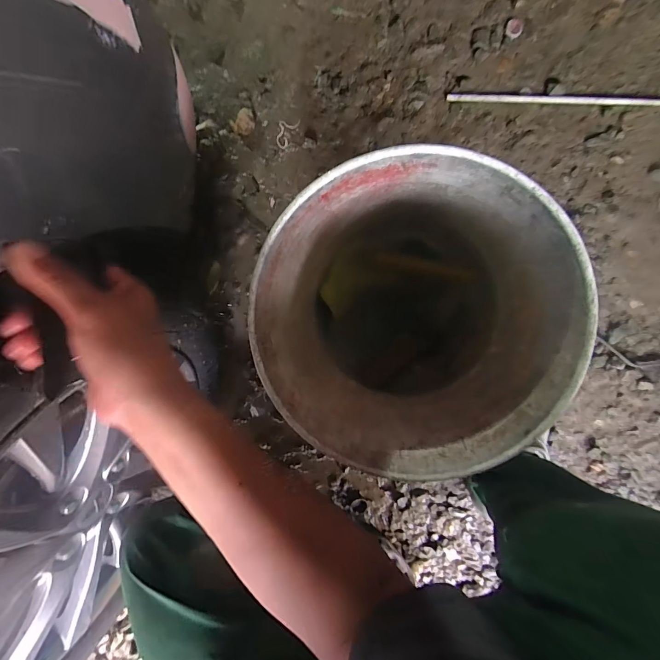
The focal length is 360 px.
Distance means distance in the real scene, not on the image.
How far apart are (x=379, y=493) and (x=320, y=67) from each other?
751 millimetres

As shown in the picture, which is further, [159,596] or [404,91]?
[404,91]

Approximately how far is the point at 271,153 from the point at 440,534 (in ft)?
2.459

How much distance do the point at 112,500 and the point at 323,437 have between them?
1.081 feet

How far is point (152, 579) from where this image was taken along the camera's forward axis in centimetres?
45.9

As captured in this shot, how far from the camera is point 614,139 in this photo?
1.842ft

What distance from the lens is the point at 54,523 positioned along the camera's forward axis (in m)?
0.366

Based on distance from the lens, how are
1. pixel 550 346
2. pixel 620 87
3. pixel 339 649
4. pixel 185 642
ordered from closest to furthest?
1. pixel 339 649
2. pixel 550 346
3. pixel 185 642
4. pixel 620 87

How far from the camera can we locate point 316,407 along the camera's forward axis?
39.5 cm

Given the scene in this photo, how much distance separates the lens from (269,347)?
370mm

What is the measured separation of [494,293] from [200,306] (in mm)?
496

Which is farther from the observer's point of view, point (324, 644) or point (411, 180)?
point (411, 180)

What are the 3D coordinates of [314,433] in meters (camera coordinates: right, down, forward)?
(-0.015, 0.101, 0.352)

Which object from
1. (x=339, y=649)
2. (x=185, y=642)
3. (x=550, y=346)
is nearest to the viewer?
(x=339, y=649)

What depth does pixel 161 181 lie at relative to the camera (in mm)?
448

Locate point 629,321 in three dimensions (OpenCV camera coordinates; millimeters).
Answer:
(496, -14, 601)

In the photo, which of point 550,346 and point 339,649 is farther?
point 550,346

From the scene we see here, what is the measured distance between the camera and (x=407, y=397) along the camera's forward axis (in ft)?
1.713

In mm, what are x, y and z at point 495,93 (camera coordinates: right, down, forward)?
(264, -377, 578)

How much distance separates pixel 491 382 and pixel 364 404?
0.161 meters

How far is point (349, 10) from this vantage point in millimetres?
594

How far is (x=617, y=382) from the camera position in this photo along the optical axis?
2.001 feet

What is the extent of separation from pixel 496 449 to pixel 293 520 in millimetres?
189
